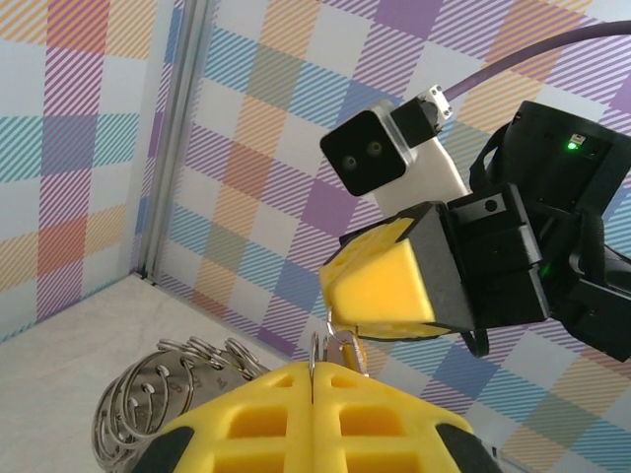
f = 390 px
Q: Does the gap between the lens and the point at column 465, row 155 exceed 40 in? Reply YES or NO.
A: NO
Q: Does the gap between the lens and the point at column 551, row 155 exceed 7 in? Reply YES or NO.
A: YES
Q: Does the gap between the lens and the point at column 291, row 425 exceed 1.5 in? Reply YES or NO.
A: YES
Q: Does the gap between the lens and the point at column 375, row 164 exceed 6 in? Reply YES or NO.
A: YES
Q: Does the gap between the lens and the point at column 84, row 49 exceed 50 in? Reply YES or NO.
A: NO
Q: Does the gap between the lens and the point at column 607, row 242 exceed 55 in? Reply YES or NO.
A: NO
